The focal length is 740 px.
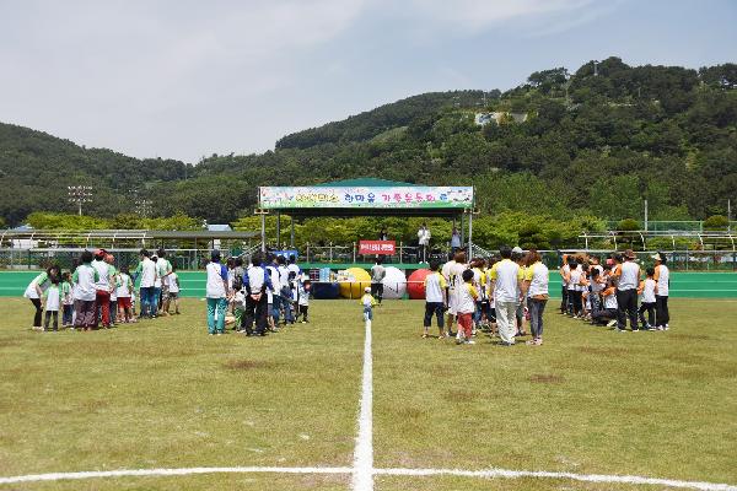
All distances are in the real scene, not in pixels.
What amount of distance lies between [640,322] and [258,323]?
33.6 ft

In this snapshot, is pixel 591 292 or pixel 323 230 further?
pixel 323 230

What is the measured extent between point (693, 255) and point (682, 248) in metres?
6.43

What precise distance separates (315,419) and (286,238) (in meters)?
58.5

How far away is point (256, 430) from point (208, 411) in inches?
38.9

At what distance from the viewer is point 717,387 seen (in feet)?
31.1

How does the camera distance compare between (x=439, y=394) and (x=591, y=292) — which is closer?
(x=439, y=394)

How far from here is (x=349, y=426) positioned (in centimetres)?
723

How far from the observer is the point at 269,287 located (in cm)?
1586

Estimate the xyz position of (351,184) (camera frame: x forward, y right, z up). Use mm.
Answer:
(32031, -721, 2643)

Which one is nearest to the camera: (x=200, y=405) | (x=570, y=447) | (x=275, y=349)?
(x=570, y=447)

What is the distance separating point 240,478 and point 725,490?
354 centimetres

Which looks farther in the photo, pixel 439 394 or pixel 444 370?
pixel 444 370

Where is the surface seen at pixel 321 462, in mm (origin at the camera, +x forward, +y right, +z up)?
(5973, -383, -1758)

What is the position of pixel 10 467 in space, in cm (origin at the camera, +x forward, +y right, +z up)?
(573, -278, -172)

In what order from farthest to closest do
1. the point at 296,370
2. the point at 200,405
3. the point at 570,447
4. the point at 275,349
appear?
1. the point at 275,349
2. the point at 296,370
3. the point at 200,405
4. the point at 570,447

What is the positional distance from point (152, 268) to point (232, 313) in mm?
2781

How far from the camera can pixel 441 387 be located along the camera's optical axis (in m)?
9.44

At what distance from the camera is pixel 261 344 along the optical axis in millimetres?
14016

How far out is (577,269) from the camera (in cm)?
2095

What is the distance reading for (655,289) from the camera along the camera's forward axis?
1753cm

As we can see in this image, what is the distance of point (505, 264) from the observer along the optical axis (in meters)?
14.2

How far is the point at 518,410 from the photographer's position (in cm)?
804
